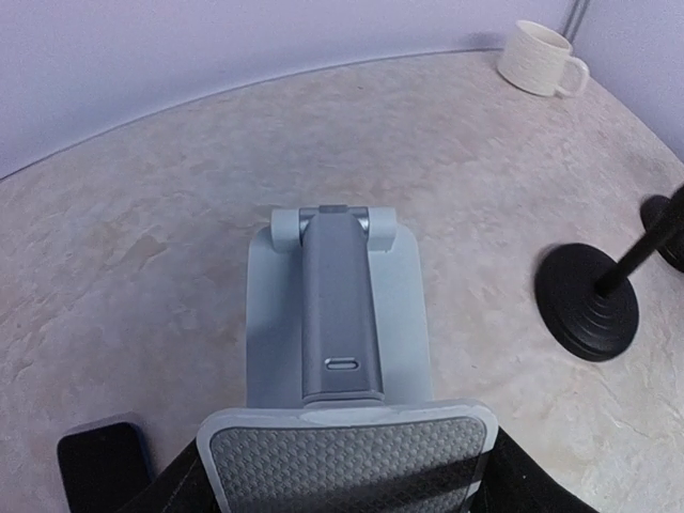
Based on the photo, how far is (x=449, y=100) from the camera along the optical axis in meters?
0.433

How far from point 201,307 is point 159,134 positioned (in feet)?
0.723

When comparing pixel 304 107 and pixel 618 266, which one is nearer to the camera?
pixel 618 266

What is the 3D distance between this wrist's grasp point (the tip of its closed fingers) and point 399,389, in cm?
3.2

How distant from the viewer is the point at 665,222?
0.193 meters

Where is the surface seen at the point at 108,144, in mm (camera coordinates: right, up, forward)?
(-261, 125, 352)

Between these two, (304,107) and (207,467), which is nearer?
(207,467)

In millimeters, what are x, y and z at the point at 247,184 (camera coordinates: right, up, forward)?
(-86, 66, 329)

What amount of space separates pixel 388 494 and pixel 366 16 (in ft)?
1.760

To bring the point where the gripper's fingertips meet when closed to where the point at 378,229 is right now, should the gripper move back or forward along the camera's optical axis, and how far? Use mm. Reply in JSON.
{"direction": "forward", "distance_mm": 36}

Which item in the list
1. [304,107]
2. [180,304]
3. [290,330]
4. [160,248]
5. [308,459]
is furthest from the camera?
[304,107]

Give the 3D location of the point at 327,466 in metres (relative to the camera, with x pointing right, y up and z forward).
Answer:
(-0.003, -0.039, 0.064)

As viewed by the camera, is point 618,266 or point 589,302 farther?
point 589,302

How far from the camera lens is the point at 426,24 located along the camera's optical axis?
493 millimetres

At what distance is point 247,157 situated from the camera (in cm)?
34.8

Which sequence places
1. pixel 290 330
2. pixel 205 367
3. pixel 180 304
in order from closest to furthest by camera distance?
pixel 290 330, pixel 205 367, pixel 180 304

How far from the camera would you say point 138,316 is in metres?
0.252

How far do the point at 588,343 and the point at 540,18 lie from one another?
652 mm

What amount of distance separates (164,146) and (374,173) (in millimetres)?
219

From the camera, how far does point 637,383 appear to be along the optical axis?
0.245 m

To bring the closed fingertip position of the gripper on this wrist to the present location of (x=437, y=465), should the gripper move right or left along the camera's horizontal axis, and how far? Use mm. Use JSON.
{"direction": "right", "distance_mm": 18}

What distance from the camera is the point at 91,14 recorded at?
10.94 inches

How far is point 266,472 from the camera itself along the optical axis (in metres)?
0.064

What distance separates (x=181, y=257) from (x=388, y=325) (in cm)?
21.3

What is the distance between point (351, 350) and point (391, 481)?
0.102ft

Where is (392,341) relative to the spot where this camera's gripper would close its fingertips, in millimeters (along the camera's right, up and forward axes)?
(16, 22, 32)

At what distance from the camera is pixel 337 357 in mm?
83
